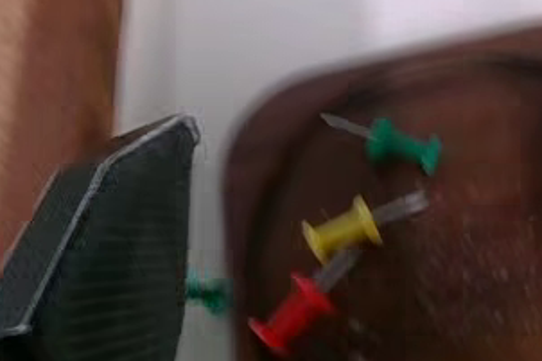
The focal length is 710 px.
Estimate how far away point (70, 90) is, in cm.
15.5
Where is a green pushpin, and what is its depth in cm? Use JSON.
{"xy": [386, 140], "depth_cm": 15.4}
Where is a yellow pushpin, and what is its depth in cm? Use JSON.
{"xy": [354, 228], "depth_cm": 14.6}
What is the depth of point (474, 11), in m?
0.170
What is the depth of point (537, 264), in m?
0.140
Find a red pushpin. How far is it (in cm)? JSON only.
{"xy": [309, 302], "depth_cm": 14.0}
